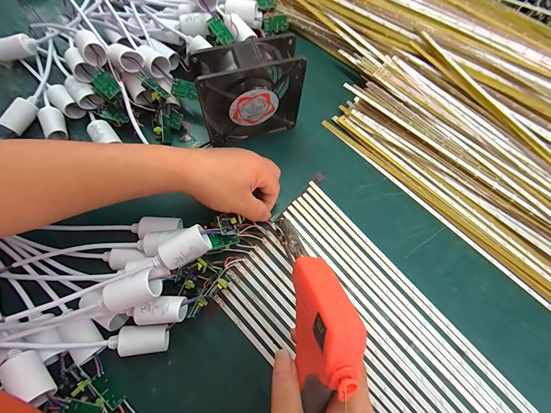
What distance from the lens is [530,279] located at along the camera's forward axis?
1.145 feet

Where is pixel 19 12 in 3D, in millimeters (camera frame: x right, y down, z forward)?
(-417, -316, 474)

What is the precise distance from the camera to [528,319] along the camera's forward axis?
0.34m

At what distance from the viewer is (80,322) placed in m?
0.28

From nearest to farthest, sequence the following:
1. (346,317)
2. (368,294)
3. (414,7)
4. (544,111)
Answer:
1. (346,317)
2. (368,294)
3. (544,111)
4. (414,7)

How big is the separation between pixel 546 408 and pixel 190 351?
1.227ft

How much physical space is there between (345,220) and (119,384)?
0.987 ft

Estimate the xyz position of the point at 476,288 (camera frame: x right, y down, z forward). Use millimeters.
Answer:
(237, 97, 344)

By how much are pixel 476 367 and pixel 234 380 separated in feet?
0.84

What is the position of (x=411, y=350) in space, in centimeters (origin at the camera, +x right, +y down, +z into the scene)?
(14.7, 15.6, 31.6)

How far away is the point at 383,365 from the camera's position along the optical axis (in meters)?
0.31

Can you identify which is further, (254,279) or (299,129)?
(299,129)

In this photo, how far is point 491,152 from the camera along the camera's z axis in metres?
0.37

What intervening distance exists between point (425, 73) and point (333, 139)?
0.540 ft

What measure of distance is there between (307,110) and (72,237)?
33.9cm

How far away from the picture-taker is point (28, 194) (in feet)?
0.83

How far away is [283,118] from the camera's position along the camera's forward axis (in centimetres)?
39.2

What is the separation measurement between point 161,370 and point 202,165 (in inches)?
8.44

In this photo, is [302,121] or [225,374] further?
[302,121]

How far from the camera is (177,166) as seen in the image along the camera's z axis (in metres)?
0.26

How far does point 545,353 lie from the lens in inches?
12.60

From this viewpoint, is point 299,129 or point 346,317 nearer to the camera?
point 346,317

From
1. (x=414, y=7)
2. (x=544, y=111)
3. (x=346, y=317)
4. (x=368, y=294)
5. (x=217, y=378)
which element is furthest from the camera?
(x=414, y=7)
